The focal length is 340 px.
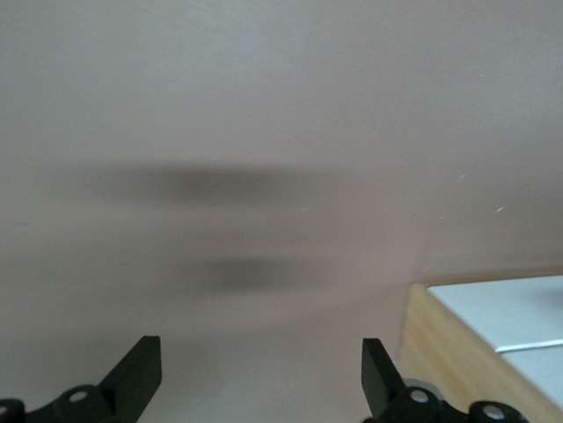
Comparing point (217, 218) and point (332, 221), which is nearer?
point (217, 218)

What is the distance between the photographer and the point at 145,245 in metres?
0.30

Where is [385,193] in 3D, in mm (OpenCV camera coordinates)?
(98, -21, 330)

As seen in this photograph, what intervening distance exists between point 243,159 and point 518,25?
272 millimetres

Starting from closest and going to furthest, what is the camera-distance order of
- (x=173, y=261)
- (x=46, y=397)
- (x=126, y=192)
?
(x=126, y=192), (x=173, y=261), (x=46, y=397)

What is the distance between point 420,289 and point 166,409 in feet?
0.99

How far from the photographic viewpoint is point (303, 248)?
0.33 m

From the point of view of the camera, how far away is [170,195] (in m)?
0.29

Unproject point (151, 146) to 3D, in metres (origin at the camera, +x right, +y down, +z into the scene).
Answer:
(-0.109, -0.056, 0.279)

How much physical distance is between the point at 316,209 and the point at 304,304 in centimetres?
10.3

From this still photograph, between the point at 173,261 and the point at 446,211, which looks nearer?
the point at 173,261

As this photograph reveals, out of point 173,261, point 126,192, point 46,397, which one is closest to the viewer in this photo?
point 126,192

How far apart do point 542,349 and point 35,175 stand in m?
0.43

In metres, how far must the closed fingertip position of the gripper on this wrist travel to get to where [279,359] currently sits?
0.23

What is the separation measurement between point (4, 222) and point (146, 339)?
224mm

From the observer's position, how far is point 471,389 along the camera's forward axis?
28.9 centimetres

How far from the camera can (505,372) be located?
0.843 feet

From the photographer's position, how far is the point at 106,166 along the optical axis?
0.911 feet

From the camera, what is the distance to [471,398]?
0.29 meters

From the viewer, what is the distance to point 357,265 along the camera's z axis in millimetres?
350

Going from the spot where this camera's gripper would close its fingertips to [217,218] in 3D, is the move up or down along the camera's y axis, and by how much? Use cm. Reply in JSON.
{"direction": "up", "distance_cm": 6.0}

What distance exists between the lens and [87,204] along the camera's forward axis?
284 millimetres

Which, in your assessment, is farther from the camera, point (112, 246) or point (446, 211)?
point (446, 211)

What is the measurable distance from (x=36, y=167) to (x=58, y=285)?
0.348 ft

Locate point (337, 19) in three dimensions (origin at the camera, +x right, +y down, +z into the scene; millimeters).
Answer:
(43, -158, 273)

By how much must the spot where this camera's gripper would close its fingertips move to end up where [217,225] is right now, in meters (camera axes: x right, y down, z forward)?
(-0.050, -0.053, 0.146)

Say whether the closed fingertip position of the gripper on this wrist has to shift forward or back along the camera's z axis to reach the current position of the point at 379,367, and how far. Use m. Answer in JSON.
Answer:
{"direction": "back", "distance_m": 0.041}
